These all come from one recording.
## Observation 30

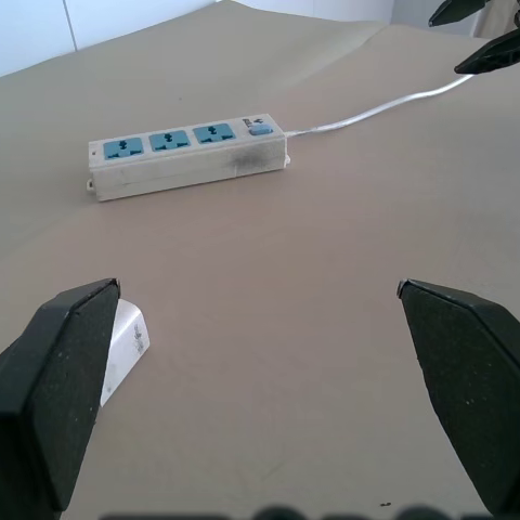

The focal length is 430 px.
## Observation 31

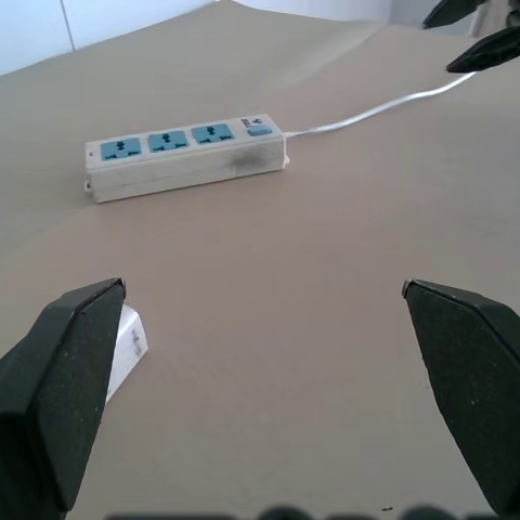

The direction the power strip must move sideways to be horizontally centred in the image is right.
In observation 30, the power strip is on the left.
